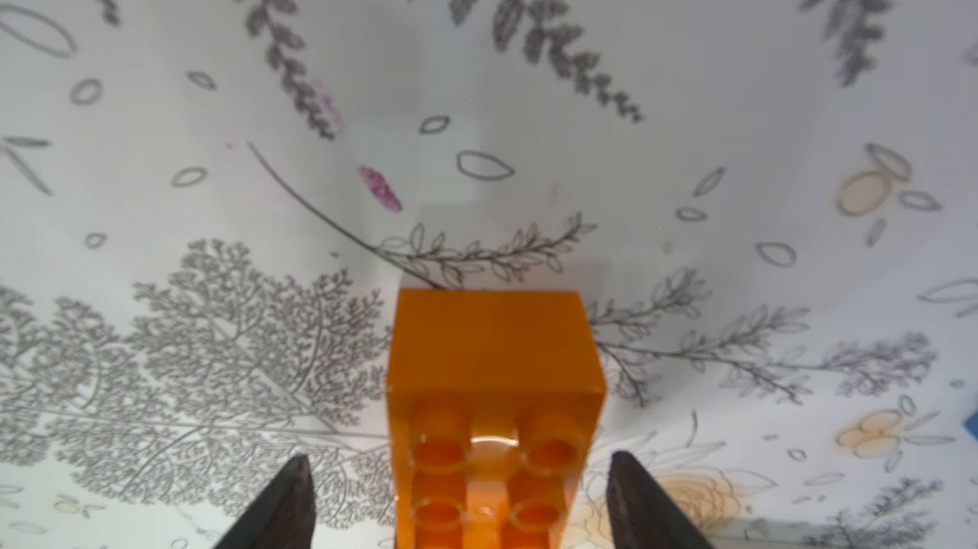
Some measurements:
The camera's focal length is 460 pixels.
The horizontal and vertical correction to target the orange brick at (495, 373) is 5mm right and 40mm up.
